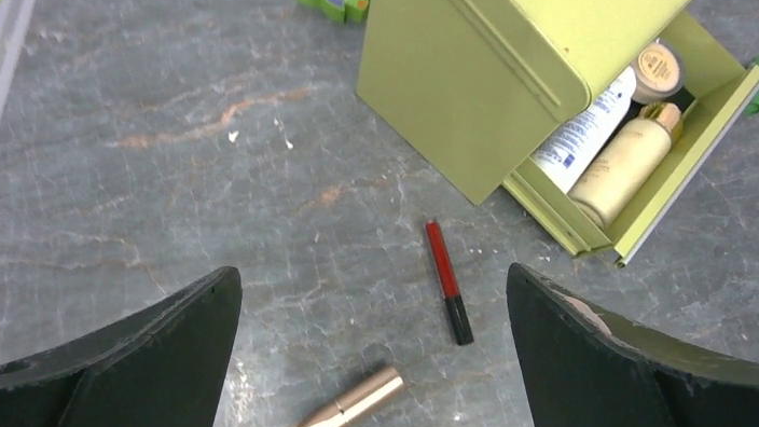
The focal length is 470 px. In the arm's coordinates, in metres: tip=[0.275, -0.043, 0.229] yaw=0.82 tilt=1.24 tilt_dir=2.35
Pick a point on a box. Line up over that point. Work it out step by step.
Box: at (453, 87)
Where the gripper would land: (340, 343)
Error right in the picture ≈ 0.066 m
Error up in the picture ≈ 0.158 m
Picture right, in the arm's axes = (cos(yaw), sin(yaw)) = (cos(0.82), sin(0.82)) = (0.682, 0.731)
Picture up, in the arm's axes = (-sin(yaw), cos(yaw)) = (-0.731, 0.682)
Move = error right × picture right + error up × picture up = 0.066 × (0.682, 0.731) + 0.158 × (-0.731, 0.682) = (-0.070, 0.156) m
Target = tip + move = (0.275, -0.043) + (-0.070, 0.156) = (0.205, 0.113) m
Distance to move = √((-0.070)² + 0.156²) = 0.171 m
Lined up to begin with (within 0.02 m)? 0.171 ≥ 0.02, so no
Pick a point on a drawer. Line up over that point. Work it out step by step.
Drawer: at (686, 168)
Where the gripper would land: (340, 343)
Error right in the picture ≈ 0.266 m
Error up in the picture ≈ 0.129 m
Picture right, in the arm's axes = (cos(yaw), sin(yaw)) = (cos(0.82), sin(0.82)) = (0.682, 0.731)
Picture up, in the arm's axes = (-sin(yaw), cos(yaw)) = (-0.731, 0.682)
Move = error right × picture right + error up × picture up = 0.266 × (0.682, 0.731) + 0.129 × (-0.731, 0.682) = (0.087, 0.282) m
Target = tip + move = (0.275, -0.043) + (0.087, 0.282) = (0.362, 0.239) m
Distance to move = √(0.087² + 0.282²) = 0.295 m
Lined up to begin with (within 0.02 m)? 0.295 ≥ 0.02, so no
